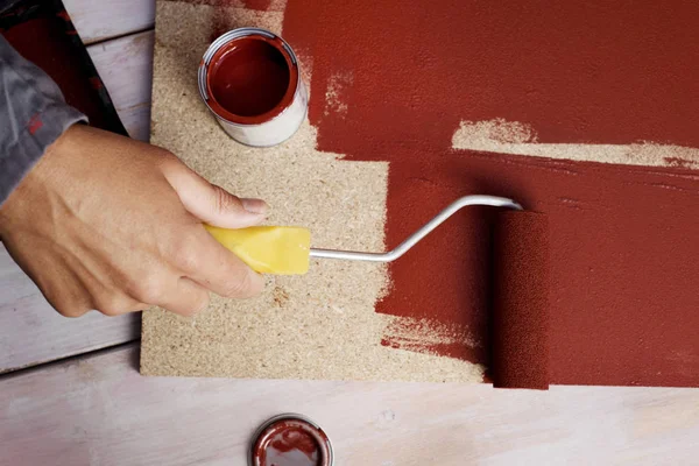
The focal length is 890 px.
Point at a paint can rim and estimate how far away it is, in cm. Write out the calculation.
Location: (273, 111)
Opposite edges: (198, 73), (302, 82)
Apparent size = √((302 − 198)² + (82 − 73)²) = 104 px
True size ≈ 6.4 cm
Depth = focal length × true size ÷ apparent size = 890 × 6.4 ÷ 104 = 54.8 cm
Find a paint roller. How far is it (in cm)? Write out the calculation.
Location: (505, 280)
Opposite edges: (206, 226), (546, 303)
Apparent size = √((546 − 206)² + (303 − 226)²) = 349 px
True size ≈ 21.7 cm
Depth = focal length × true size ÷ apparent size = 890 × 21.7 ÷ 349 = 55.3 cm
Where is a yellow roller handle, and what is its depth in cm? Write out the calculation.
Location: (268, 247)
Opposite edges: (204, 226), (309, 255)
Apparent size = √((309 − 204)² + (255 − 226)²) = 109 px
True size ≈ 6.3 cm
Depth = focal length × true size ÷ apparent size = 890 × 6.3 ÷ 109 = 51.4 cm
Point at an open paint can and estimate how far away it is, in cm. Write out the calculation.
Location: (254, 86)
Opposite edges: (226, 33), (282, 141)
Apparent size = √((282 − 226)² + (141 − 33)²) = 122 px
True size ≈ 7.7 cm
Depth = focal length × true size ÷ apparent size = 890 × 7.7 ÷ 122 = 56.2 cm
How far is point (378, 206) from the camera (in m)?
0.58
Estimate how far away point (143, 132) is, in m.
0.59
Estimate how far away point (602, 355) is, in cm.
58.5
